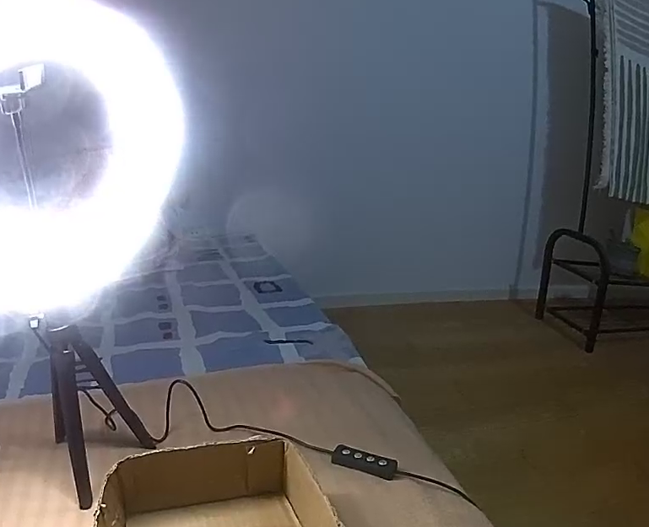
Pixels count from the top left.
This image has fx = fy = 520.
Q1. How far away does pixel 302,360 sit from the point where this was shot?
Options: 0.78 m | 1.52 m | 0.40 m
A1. 0.78 m

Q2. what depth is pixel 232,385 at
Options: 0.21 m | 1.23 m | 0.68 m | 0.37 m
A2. 0.68 m

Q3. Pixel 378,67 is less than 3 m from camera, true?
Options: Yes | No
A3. Yes

